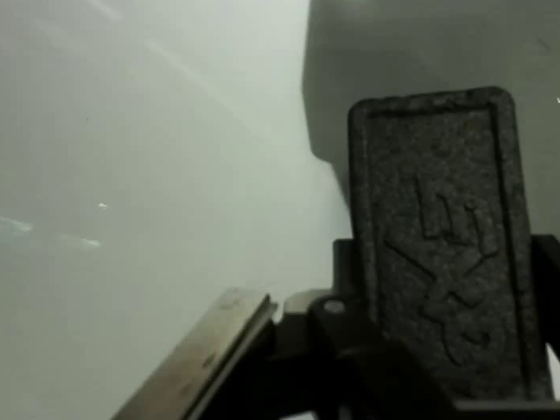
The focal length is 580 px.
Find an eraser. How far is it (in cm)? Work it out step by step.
Position in the image: (435, 159)
Opposite edges: (360, 262), (530, 239)
Size in pixels = √((530 − 360)² + (262 − 239)²) = 172 px
True size ≈ 4.8 cm
Depth = focal length × true size / size in pixels = 580 × 4.8 / 172 = 16.2 cm
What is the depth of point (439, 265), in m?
0.158
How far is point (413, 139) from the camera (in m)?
0.170
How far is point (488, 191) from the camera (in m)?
0.166
